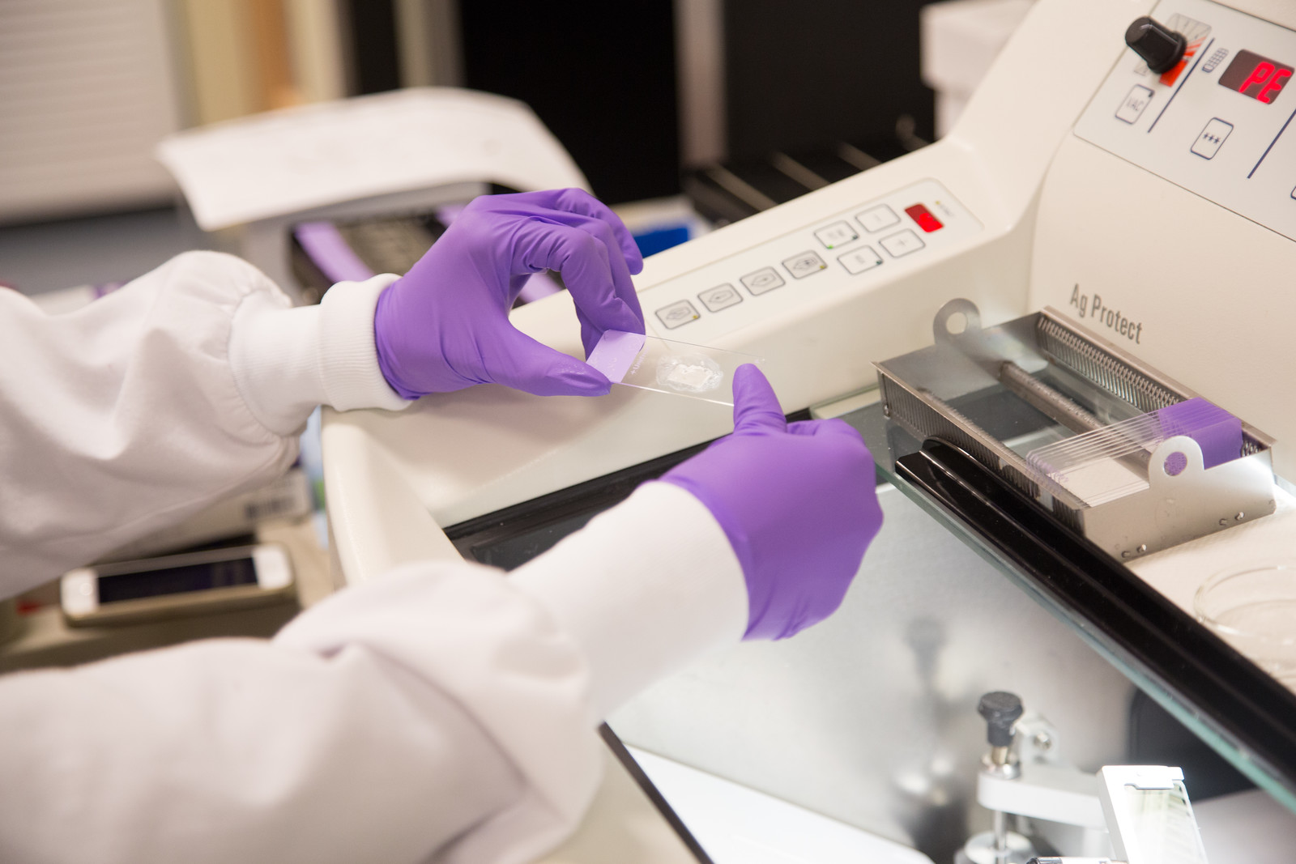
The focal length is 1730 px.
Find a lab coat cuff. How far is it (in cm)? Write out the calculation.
Location: (641, 589)
Opposite edges: (567, 631), (727, 540)
Span in the image = sqrt((727 - 567)**2 + (631 - 540)**2) = 184 px
Actual span ~ 7.7 cm
Depth = focal length * actual span / span in the image = 1730 * 7.7 / 184 = 72.4 cm
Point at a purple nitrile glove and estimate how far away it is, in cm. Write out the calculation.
Location: (787, 507)
Opposite edges: (748, 364), (816, 621)
Span in the image = sqrt((816 - 748)**2 + (621 - 364)**2) = 266 px
Actual span ~ 11.8 cm
Depth = focal length * actual span / span in the image = 1730 * 11.8 / 266 = 76.7 cm
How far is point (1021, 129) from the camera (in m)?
0.932
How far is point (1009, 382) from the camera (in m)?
0.866
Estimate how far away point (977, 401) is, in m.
0.847
